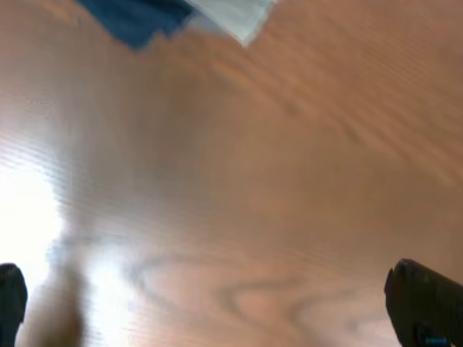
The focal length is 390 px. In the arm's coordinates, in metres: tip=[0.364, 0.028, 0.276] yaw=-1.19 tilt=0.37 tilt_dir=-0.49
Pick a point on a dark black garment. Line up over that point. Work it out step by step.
Dark black garment: at (137, 7)
Where the gripper would land: (118, 116)
Error right in the picture ~ 0.017 m
Error up in the picture ~ 0.097 m
Picture right, in the arm's axes = (cos(yaw), sin(yaw)) = (cos(-1.19), sin(-1.19)) = (0.372, -0.928)
Picture up, in the arm's axes = (-sin(yaw), cos(yaw)) = (0.928, 0.372)
Move = error right * picture right + error up * picture up = 0.017 * (0.372, -0.928) + 0.097 * (0.928, 0.372) = (0.096, 0.020) m
Goal = tip + move = (0.364, 0.028) + (0.096, 0.020) = (0.460, 0.048) m
Distance to move = sqrt(0.096**2 + 0.020**2) = 0.098 m
Lined up already (within 0.02 m)? 0.098 >= 0.02, so no
